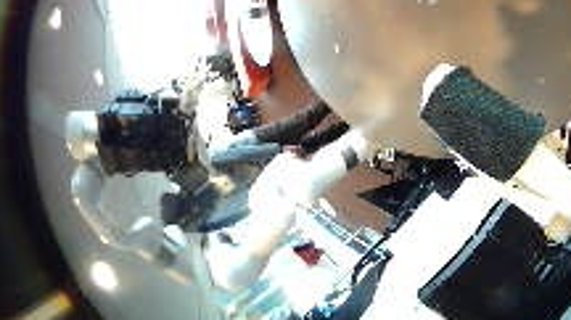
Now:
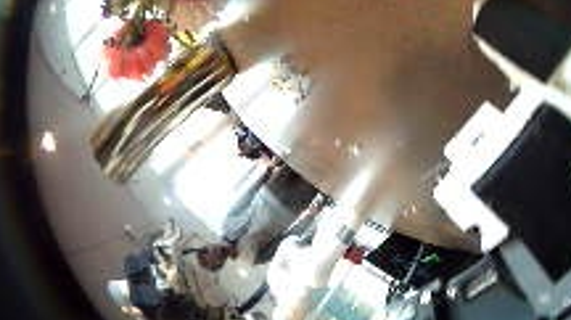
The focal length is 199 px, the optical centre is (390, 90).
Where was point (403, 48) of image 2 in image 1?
out of view
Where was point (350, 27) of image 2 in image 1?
out of view
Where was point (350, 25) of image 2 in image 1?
out of view
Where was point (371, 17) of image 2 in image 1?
out of view
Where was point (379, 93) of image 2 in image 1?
out of view
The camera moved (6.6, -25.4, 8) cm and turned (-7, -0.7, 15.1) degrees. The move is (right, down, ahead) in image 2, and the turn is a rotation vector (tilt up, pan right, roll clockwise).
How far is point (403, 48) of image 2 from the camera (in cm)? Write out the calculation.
In image 1: out of view, so can't triangulate
Depth ≈ 9.7 cm
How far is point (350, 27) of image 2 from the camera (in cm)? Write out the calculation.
In image 1: out of view, so can't triangulate
Depth ≈ 10.5 cm
